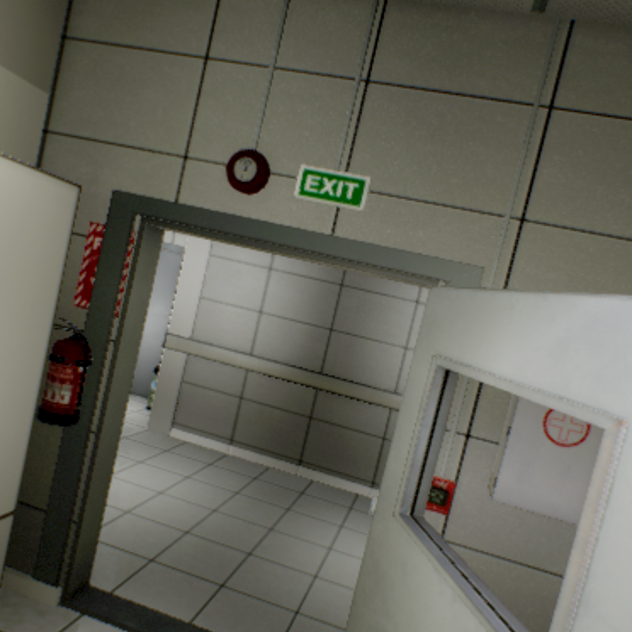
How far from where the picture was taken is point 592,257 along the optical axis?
2.30m

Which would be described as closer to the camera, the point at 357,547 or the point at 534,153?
the point at 534,153

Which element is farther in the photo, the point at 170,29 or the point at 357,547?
the point at 357,547

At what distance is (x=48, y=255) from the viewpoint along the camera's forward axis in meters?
2.30

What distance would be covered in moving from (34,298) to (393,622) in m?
1.92

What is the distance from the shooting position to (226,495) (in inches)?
190

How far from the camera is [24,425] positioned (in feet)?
7.81

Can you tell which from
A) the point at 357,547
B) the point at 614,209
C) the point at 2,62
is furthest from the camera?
the point at 357,547

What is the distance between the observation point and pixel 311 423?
5.83 metres

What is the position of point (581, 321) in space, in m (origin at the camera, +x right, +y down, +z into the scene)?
(0.69, 0.02, 1.40)

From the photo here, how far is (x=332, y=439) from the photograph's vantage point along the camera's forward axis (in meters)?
5.77

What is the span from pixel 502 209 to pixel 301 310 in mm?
3653

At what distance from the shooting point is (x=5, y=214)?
2.05m

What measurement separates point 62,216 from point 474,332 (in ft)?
5.73

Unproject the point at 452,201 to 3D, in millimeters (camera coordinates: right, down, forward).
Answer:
(614, -507, 2442)

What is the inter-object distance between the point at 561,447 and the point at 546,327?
84 cm

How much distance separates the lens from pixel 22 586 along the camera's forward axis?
2873 mm

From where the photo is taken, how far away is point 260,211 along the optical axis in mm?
2647

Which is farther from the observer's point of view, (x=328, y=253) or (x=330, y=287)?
(x=330, y=287)

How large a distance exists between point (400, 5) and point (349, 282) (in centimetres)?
343

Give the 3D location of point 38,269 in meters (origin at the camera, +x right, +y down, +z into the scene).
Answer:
(-1.14, -0.19, 2.26)

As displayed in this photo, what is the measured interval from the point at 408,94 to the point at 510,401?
1.45 meters

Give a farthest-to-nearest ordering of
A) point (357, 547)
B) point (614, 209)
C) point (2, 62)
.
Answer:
point (357, 547)
point (2, 62)
point (614, 209)
